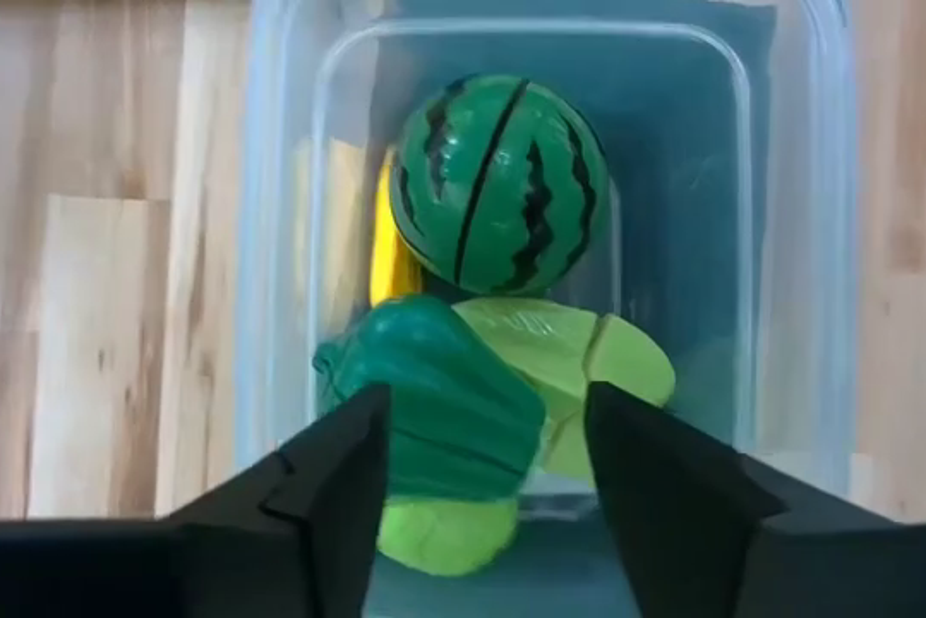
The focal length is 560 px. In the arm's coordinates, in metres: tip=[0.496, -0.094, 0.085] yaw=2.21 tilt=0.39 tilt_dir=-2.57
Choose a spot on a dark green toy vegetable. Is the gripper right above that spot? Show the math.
Dark green toy vegetable: pixel (436, 404)
Going straight down, the gripper lands at: (491, 402)
Offset right in the picture ≈ -0.012 m
Offset up in the picture ≈ 0.000 m
Picture right, in the arm's axes = (cos(yaw), sin(yaw)) = (cos(2.21), sin(2.21)) = (-0.597, 0.803)
Picture up, in the arm's axes = (-sin(yaw), cos(yaw)) = (-0.803, -0.597)
Move = offset right · picture right + offset up · picture up = -0.012 · (-0.597, 0.803) + 0.000 · (-0.803, -0.597) = (0.007, -0.010) m
Target = tip + move = (0.496, -0.094) + (0.007, -0.010) = (0.503, -0.104) m
Distance to move = √(0.007² + (-0.010)²) = 0.012 m
Lined up (within 0.02 m)? 0.012 < 0.02, so yes
